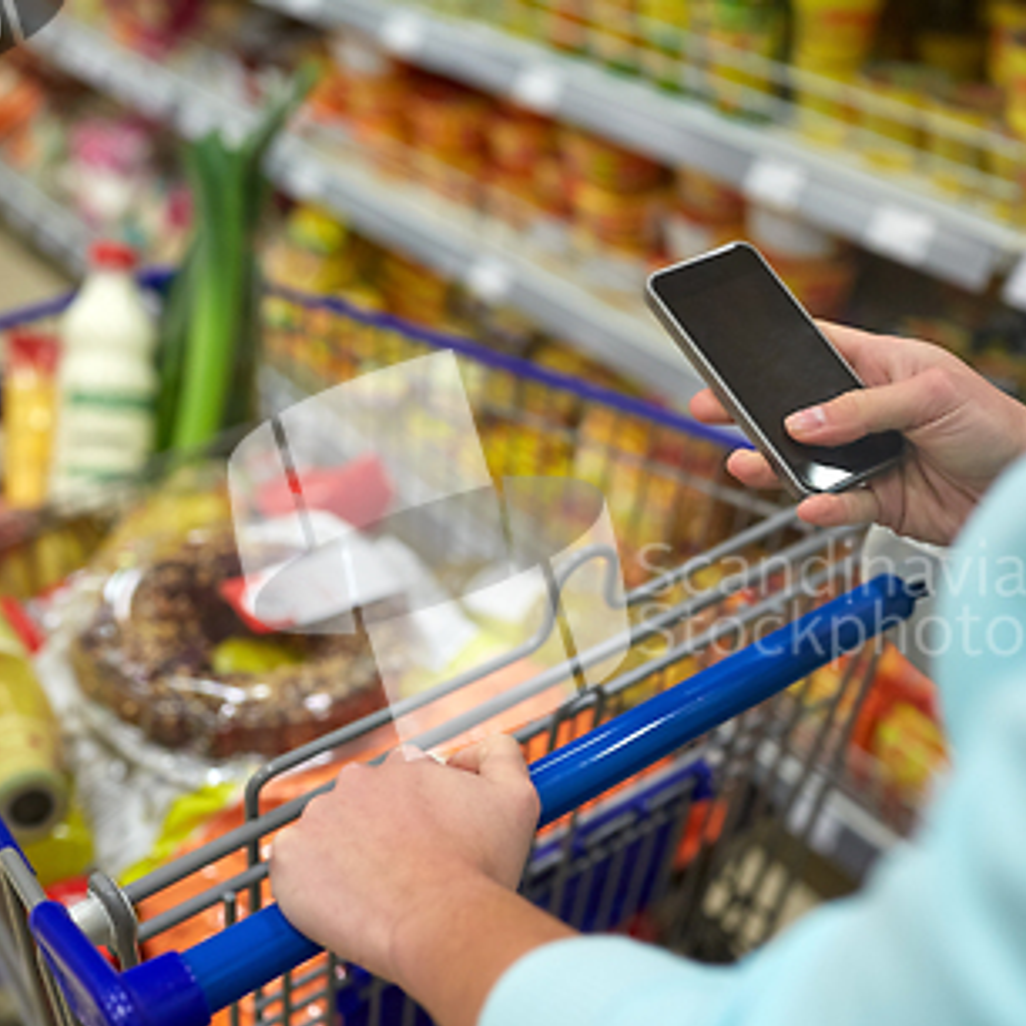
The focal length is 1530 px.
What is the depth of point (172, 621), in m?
1.061
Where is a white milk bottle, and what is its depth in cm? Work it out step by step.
Position in the image: (105, 377)
Edge pixels: (95, 487), (115, 243)
Size in the image = √((115 − 95)² + (487 − 243)²) = 245 px
Actual size ≈ 22.3 cm
Depth = focal length × actual size ÷ size in the image = 1530 × 22.3 ÷ 245 = 139.3 cm
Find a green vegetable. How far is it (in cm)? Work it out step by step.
Position in the image: (219, 283)
Edge pixels: (186, 447), (300, 68)
Size in the image = √((300 − 186)² + (447 − 68)²) = 396 px
Actual size ≈ 36.1 cm
Depth = focal length × actual size ÷ size in the image = 1530 × 36.1 ÷ 396 = 139.5 cm
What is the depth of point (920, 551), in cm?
83.3
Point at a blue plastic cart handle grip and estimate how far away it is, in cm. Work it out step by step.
Position in the image: (558, 782)
Edge pixels: (88, 1024), (920, 588)
Size in the image = √((920 − 88)² + (1024 − 588)²) = 939 px
Actual size ≈ 43.8 cm
Depth = focal length × actual size ÷ size in the image = 1530 × 43.8 ÷ 939 = 71.4 cm
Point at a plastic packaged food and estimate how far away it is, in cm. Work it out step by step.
Position in the image: (206, 662)
Edge pixels: (82, 621), (377, 709)
Size in the image = √((377 − 82)² + (709 − 621)²) = 308 px
Actual size ≈ 20.7 cm
Depth = focal length × actual size ÷ size in the image = 1530 × 20.7 ÷ 308 = 102.8 cm
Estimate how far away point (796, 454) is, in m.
0.802
